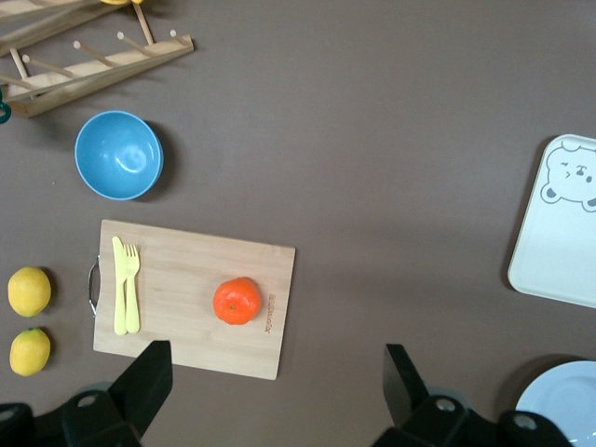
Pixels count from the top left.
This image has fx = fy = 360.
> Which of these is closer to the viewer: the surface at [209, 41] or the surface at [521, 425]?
surface at [521, 425]
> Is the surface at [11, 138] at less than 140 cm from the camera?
yes
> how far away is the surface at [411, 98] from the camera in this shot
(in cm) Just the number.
57
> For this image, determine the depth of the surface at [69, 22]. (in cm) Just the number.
56
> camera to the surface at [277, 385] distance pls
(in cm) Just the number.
64
